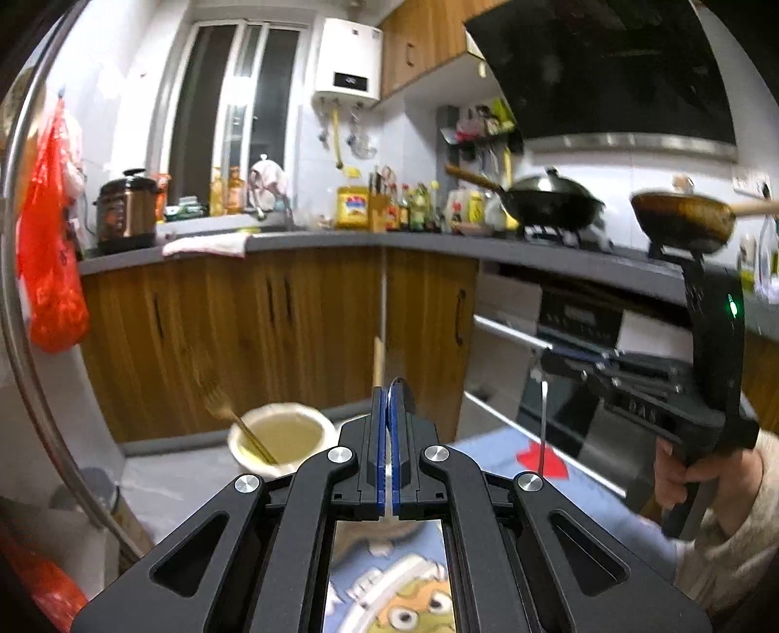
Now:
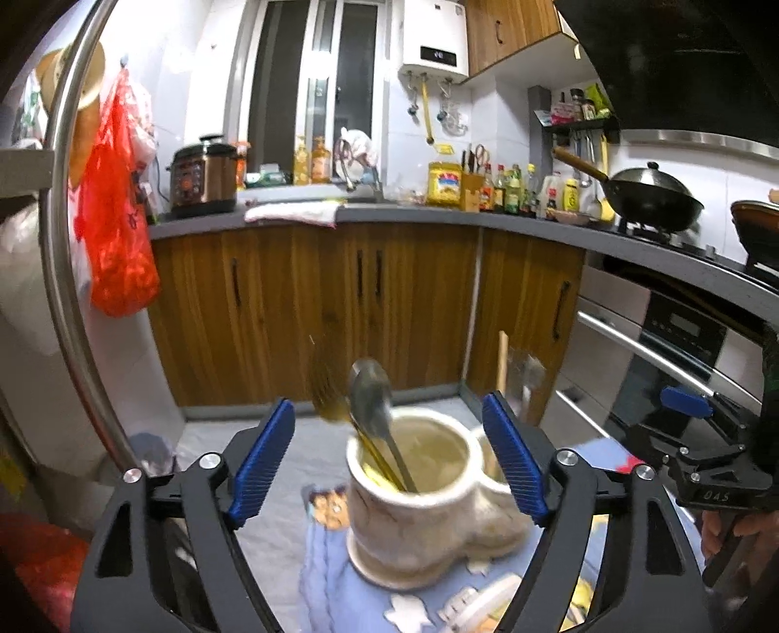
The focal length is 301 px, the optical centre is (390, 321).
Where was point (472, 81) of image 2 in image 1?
[382, 104]
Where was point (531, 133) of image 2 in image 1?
[438, 151]
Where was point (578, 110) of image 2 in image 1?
[482, 126]
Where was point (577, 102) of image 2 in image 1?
[482, 118]
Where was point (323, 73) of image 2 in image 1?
[241, 101]
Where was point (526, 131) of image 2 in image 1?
[432, 150]
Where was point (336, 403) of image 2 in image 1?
[218, 400]
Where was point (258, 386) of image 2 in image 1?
[187, 417]
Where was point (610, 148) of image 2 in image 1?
[514, 158]
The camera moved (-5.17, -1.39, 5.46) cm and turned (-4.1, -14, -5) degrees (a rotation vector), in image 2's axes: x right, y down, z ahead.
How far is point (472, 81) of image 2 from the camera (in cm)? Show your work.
Match in image 1: (382, 104)
Lens distortion: too large to triangulate
Estimated depth ≈ 115.4 cm
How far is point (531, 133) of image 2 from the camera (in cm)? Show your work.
Match in image 1: (438, 151)
Lens distortion: too large to triangulate
Estimated depth ≈ 119.1 cm
